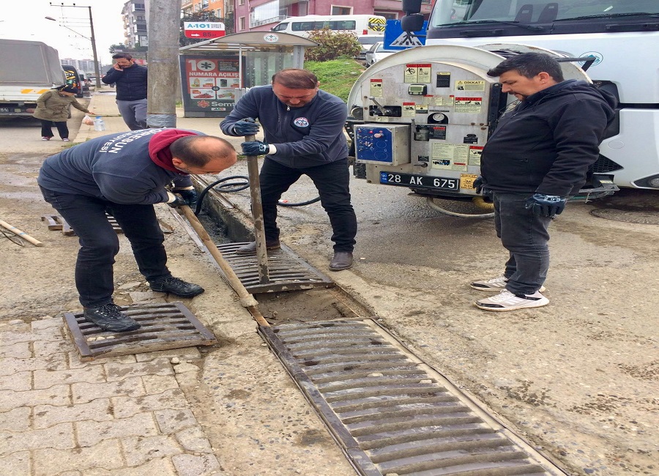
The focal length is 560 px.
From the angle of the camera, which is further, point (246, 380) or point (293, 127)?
point (293, 127)

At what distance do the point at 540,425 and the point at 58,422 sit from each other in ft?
6.83

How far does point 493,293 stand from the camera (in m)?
3.96

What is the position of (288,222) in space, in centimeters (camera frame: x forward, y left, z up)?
(593, 43, 17)

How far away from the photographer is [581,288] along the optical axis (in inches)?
157

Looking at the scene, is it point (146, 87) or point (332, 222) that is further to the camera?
point (146, 87)

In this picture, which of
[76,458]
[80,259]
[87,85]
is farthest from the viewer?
[87,85]

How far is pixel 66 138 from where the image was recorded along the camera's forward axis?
12273 mm

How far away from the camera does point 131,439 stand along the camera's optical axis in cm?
226

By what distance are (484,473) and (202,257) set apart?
318 cm

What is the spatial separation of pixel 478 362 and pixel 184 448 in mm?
1593

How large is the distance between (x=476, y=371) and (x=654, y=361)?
3.19 ft

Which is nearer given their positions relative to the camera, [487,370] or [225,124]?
[487,370]

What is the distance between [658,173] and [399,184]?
7.74 feet

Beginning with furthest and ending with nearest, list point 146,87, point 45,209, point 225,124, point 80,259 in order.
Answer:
point 146,87, point 45,209, point 225,124, point 80,259

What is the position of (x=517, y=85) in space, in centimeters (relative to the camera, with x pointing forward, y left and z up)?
(339, -114, 92)

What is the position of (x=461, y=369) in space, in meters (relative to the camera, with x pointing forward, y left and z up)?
(2.94, -0.69, -0.69)

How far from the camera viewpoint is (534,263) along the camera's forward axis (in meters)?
3.60

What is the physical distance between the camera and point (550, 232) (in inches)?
210

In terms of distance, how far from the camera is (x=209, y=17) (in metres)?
46.6

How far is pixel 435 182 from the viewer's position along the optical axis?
4895 millimetres

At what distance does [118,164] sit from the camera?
9.70 ft

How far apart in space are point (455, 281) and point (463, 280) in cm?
7
